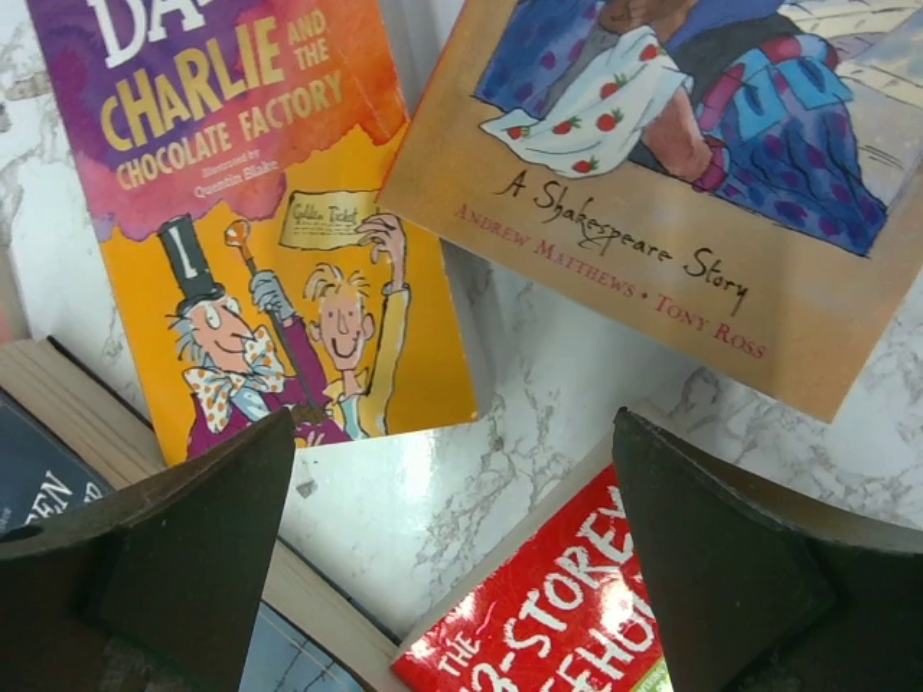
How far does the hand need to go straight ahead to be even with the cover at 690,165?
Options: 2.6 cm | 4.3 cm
4.3 cm
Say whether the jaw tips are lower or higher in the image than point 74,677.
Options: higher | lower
higher
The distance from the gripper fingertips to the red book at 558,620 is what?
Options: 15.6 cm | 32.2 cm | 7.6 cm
7.6 cm
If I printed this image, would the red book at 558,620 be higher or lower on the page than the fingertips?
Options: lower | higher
lower
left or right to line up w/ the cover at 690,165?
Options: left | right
right
